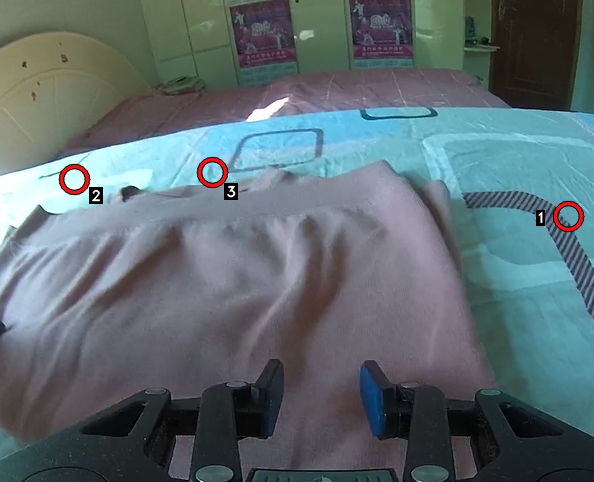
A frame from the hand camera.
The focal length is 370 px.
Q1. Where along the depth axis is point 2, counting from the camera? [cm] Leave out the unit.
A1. 49

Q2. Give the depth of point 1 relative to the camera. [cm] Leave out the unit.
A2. 25

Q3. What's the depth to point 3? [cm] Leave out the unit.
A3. 41

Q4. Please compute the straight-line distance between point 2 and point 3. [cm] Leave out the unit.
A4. 27

